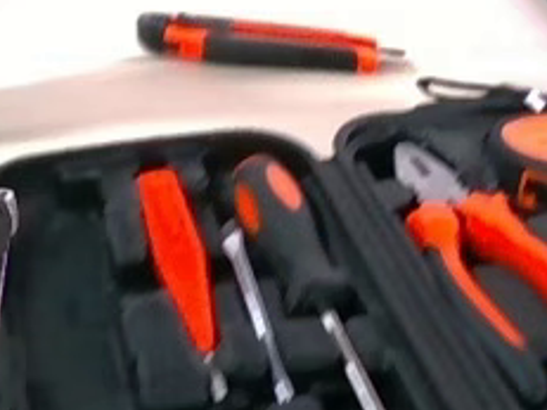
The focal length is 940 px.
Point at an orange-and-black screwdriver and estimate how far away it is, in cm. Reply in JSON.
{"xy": [171, 34], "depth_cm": 50.8}
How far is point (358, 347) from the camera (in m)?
0.30
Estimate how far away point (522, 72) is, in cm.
51.9
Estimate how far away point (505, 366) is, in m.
0.29
